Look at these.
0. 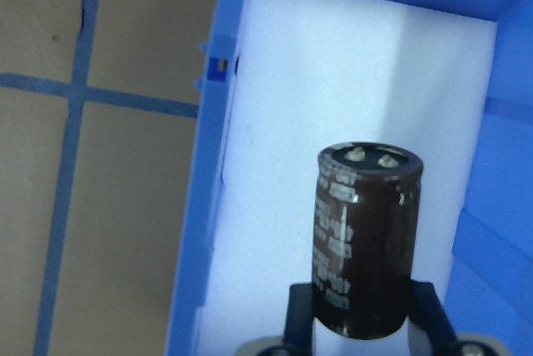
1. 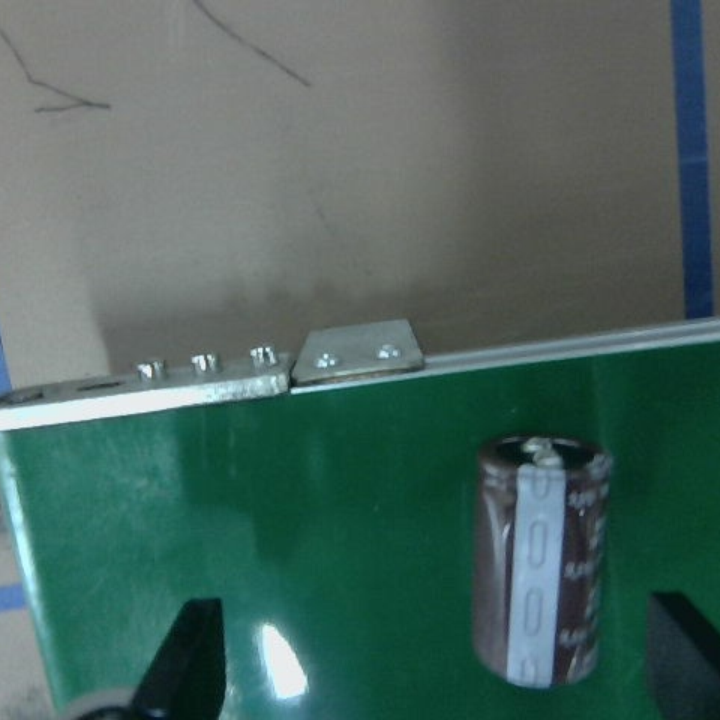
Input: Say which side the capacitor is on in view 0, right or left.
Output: right
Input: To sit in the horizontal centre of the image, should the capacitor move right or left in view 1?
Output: left
